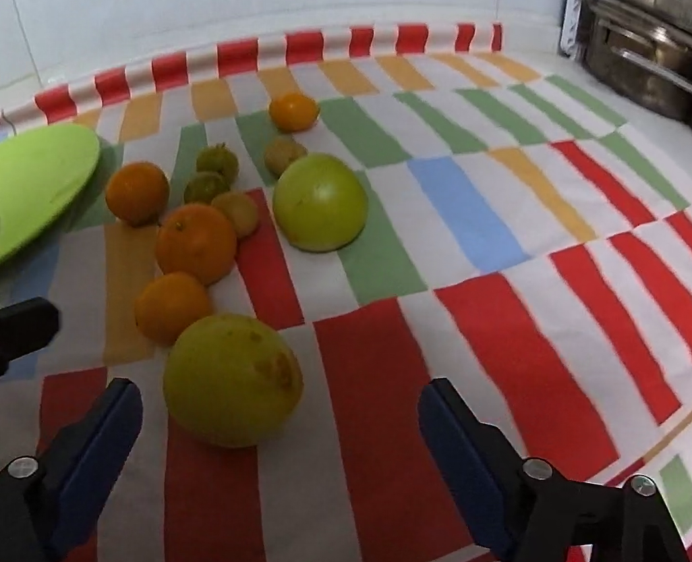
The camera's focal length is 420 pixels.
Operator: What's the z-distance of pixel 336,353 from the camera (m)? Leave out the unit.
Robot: 0.182
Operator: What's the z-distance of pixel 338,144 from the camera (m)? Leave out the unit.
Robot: 0.299
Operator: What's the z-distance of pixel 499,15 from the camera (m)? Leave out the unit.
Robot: 0.467
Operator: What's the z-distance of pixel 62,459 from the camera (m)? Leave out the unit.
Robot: 0.064
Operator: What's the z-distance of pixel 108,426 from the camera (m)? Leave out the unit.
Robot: 0.082
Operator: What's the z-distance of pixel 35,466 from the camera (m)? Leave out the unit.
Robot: 0.059
